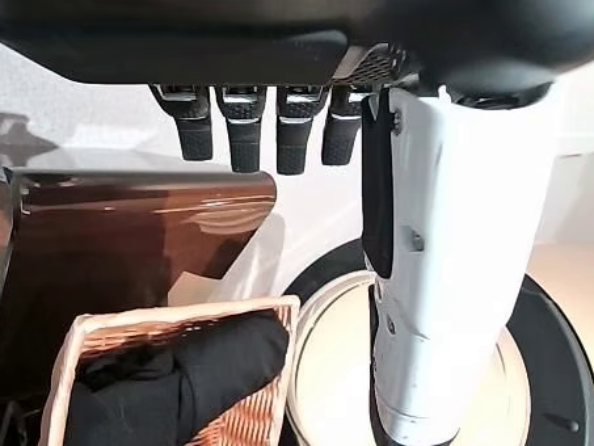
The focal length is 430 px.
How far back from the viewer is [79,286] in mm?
391

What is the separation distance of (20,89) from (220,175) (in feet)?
1.223

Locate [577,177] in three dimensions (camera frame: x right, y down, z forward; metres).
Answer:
(0.880, -0.142, 1.364)

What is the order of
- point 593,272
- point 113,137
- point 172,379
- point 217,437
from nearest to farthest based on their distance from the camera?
1. point 172,379
2. point 217,437
3. point 113,137
4. point 593,272

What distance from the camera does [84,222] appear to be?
1.086 feet

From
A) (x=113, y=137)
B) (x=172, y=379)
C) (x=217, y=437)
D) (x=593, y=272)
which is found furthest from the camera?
(x=593, y=272)

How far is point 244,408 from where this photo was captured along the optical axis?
483mm

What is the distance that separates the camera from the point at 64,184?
0.309 m

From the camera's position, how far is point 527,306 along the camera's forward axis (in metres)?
0.488

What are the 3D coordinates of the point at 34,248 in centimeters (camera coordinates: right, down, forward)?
(-20.5, 2.1, 31.8)

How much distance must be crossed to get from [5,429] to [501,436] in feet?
1.542

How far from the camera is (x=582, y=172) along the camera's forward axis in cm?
139.2

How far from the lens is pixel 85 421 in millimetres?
280

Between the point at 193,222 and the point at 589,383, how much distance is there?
0.428 meters

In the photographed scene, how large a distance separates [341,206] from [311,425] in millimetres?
752

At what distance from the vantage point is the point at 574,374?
44.1 cm

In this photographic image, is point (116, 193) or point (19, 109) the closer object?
point (116, 193)

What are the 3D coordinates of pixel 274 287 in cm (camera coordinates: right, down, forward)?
(-5.7, 16.5, 105.1)

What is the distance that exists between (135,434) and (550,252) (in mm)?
993

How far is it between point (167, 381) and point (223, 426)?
0.192 metres

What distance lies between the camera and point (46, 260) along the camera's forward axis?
0.337 meters

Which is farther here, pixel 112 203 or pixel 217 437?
pixel 217 437

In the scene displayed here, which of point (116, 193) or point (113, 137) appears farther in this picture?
point (113, 137)
